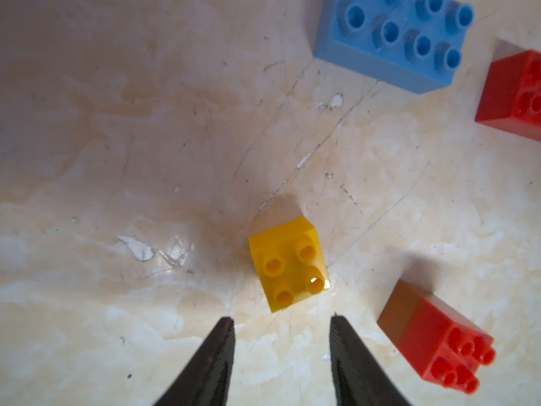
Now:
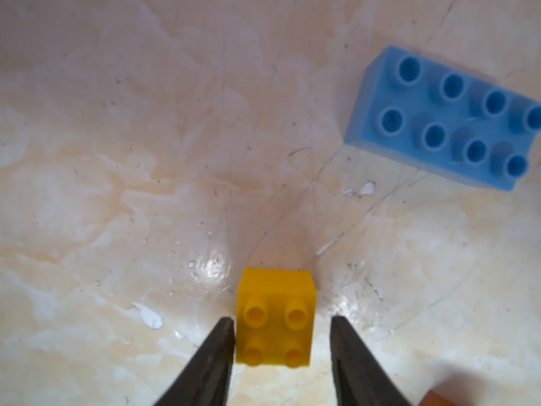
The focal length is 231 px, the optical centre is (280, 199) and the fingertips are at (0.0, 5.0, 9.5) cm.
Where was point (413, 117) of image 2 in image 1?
[373, 18]
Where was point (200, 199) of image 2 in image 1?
[180, 119]
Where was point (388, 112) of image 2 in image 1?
[353, 8]
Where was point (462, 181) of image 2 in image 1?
[413, 86]
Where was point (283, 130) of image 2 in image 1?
[256, 45]
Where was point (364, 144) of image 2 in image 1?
[333, 48]
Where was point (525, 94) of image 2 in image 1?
[456, 0]
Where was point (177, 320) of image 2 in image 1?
[168, 248]
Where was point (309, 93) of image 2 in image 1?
[278, 6]
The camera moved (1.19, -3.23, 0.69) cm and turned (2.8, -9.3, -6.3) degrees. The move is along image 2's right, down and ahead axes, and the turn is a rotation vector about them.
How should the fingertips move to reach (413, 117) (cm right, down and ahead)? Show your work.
Match in image 1: (373, 18)
Lens distortion: small, but non-square pixels can throw off triangulation
Depth ≈ 8.4 cm
Right of the camera ≈ 4.8 cm
Down from the camera ≈ -2.8 cm
Offset = (right, down, depth) - fingertips = (4.8, -2.8, 8.4) - (0.0, 5.0, 9.5) = (4.8, -7.8, -1.1) cm
Between the fingers? no
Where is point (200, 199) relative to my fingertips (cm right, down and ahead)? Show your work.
Match in image 1: (180, 119)
Lens distortion: small
With the camera's turn undone = (180, 119) rotated by (-2.8, 9.3, 6.3) degrees = (231, 127)
Parallax in y = 127 - 199 = -72 px
Pixels from centre = 127 - 199 = -72 px
Depth = (focal length * move down - pixels from centre * move ahead) / parallax = (231 * (-3.23) - (-72) * 0.69) / (-72) = (-746.13 - (-49.68)) / (-72) = -696.45 / (-72) = 9.7 cm
Right of the camera = (x - centre x) * depth / focal length = (200 - 280) * 9.7 / 231 = -3.4 cm
Down from the camera = (y - centre y) * depth / focal length = (199 - 199) * 9.7 / 231 = 0.0 cm
Offset = (right, down, depth) - fingertips = (-3.4, 0.0, 9.7) - (0.0, 5.0, 9.5) = (-3.4, -5.0, 0.2) cm
Between the fingers? no
